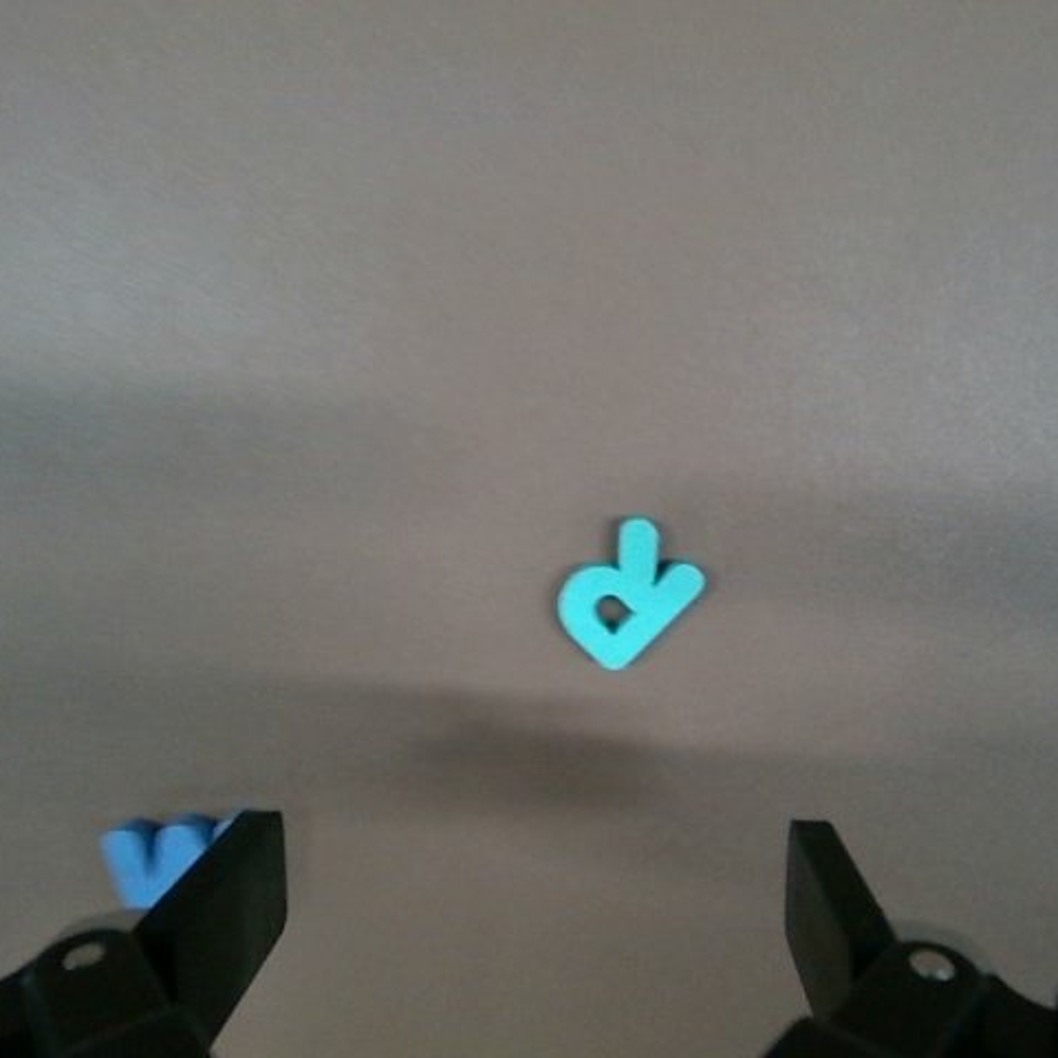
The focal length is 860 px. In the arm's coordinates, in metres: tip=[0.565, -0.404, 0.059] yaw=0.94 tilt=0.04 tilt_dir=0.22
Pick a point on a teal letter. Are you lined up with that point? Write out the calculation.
Teal letter: at (627, 596)
Where the gripper would land: (545, 747)
Error right in the picture ≈ 0.021 m
Error up in the picture ≈ 0.041 m
Picture right, in the arm's axes = (cos(yaw), sin(yaw)) = (cos(0.94), sin(0.94)) = (0.590, 0.808)
Picture up, in the arm's axes = (-sin(yaw), cos(yaw)) = (-0.808, 0.590)
Move = error right × picture right + error up × picture up = 0.021 × (0.590, 0.808) + 0.041 × (-0.808, 0.590) = (-0.021, 0.041) m
New position = tip + move = (0.565, -0.404) + (-0.021, 0.041) = (0.544, -0.363) m
Length of the move = √((-0.021)² + 0.041²) = 0.046 m
Lined up (within 0.02 m)? 0.046 ≥ 0.02, so no
